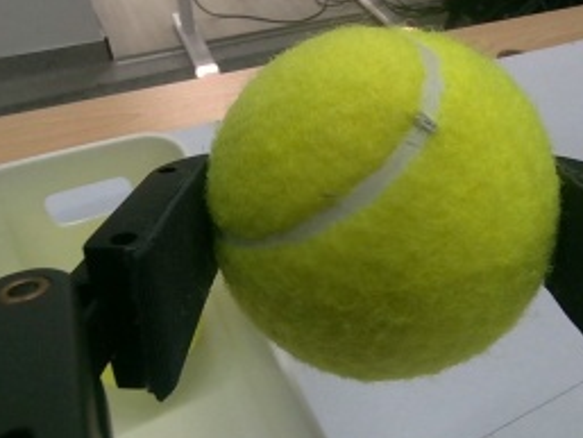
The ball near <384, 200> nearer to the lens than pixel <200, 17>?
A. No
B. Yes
B. Yes

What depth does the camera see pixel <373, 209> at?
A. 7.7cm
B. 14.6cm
A. 7.7cm

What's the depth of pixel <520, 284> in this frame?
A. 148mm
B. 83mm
B. 83mm

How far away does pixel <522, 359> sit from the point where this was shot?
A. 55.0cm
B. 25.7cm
B. 25.7cm

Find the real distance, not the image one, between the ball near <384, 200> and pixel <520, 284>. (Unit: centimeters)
3.0cm

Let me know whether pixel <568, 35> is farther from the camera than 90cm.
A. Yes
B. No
B. No

